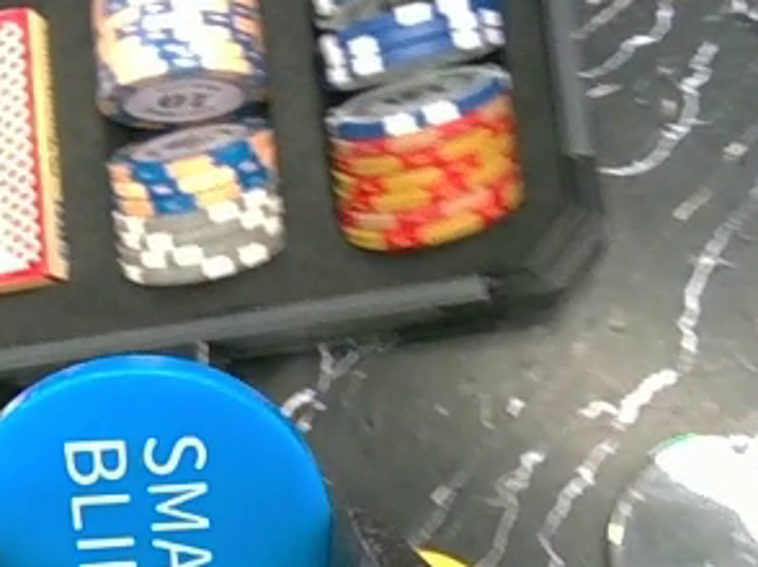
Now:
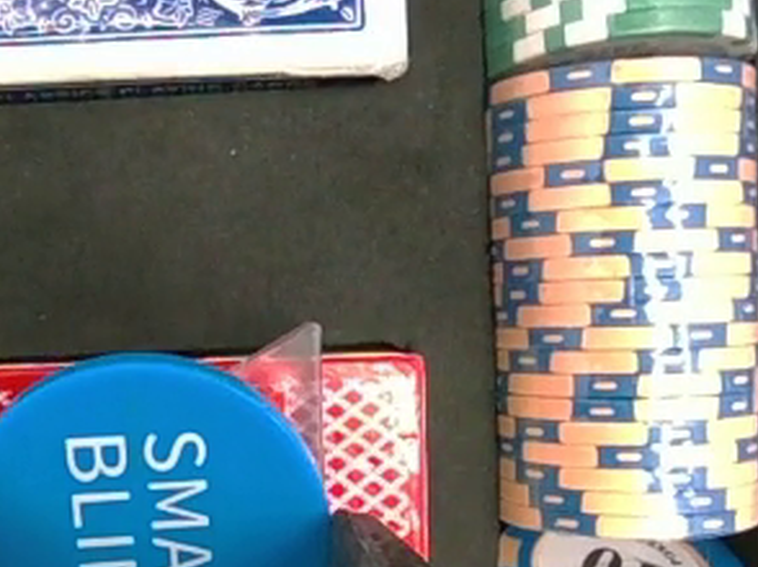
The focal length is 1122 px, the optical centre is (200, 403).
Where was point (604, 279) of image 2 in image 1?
out of view
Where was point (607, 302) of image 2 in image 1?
out of view
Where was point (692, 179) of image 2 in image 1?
out of view
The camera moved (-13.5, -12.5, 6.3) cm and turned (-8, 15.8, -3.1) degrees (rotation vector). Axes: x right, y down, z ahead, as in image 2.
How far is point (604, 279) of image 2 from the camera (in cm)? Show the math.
Same point in image 1: out of view, so can't triangulate
Depth ≈ 15.6 cm
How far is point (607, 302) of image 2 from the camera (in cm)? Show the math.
Same point in image 1: out of view, so can't triangulate
Depth ≈ 15.6 cm
